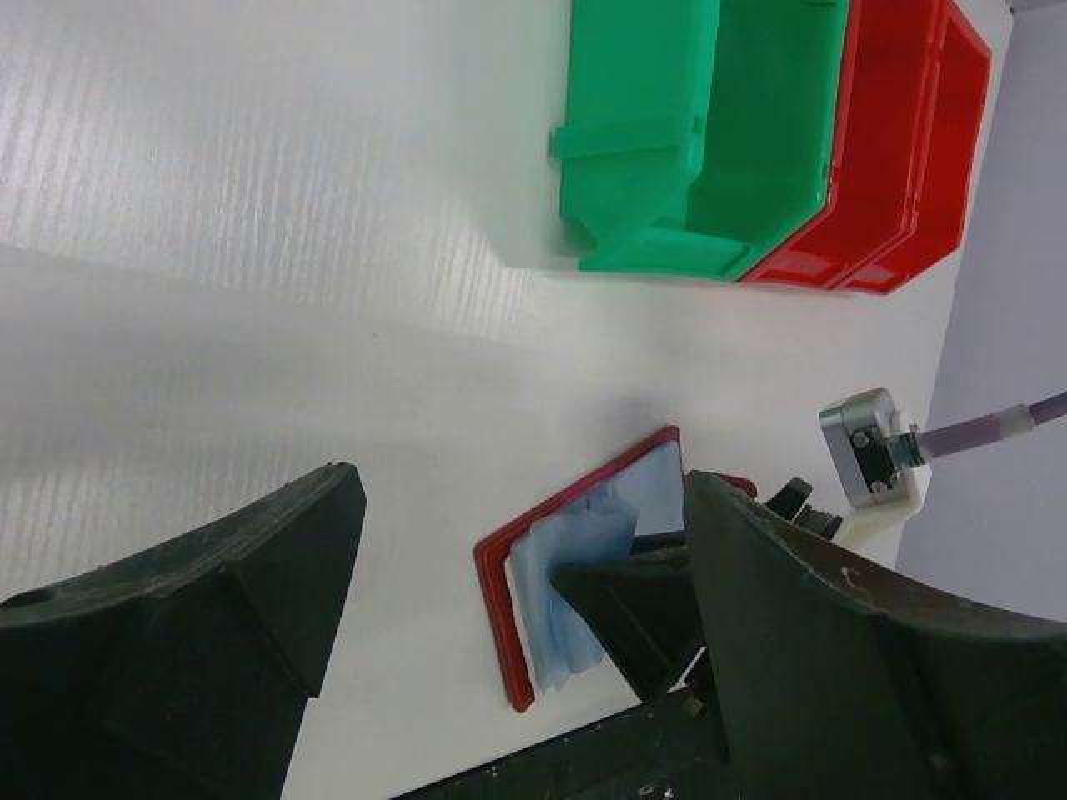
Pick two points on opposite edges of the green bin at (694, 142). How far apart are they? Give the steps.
Real size: about 13.3 cm
Opposite edges: (565, 123), (833, 144)
Size in pixels = sqrt((833 - 565)^2 + (144 - 123)^2) = 269 px
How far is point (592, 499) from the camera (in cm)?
35.9
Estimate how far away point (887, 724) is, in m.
0.060
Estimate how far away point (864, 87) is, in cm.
41.7
